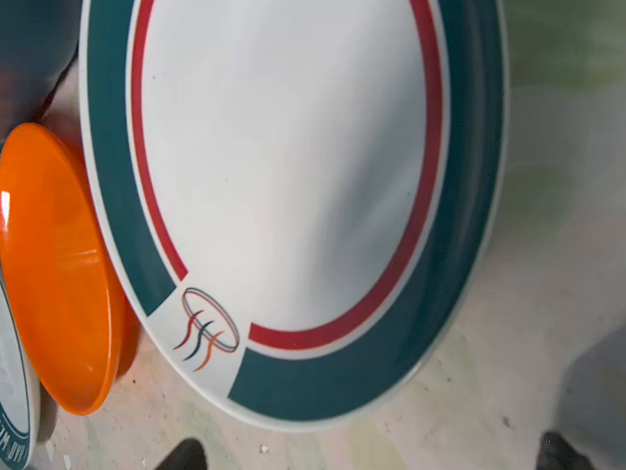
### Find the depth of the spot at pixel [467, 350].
0.111 meters

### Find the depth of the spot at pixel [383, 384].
0.107 meters

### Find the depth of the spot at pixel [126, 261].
0.189 meters

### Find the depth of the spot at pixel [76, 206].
0.250 meters

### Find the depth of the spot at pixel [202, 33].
0.152 meters

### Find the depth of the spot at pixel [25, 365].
0.312 meters

